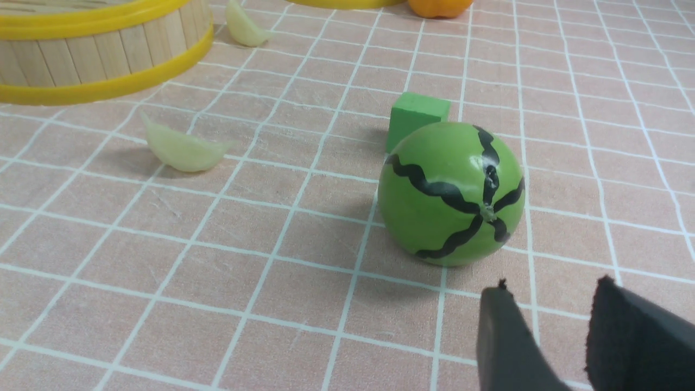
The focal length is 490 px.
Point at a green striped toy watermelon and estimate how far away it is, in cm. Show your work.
Position in the image: (452, 194)
Endpoints: (388, 156), (514, 230)
Span in pixels = sqrt((514 - 388)^2 + (230 - 156)^2) = 146 px
Actual span: about 6.4 cm
Distance = focal length * actual span / span in pixels = 490 * 6.4 / 146 = 21.5 cm
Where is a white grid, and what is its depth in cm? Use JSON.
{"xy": [112, 367], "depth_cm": 20.4}
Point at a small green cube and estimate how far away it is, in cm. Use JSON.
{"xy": [418, 110], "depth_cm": 27.5}
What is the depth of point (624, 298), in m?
0.107
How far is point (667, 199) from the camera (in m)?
0.290
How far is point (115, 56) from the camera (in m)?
0.339
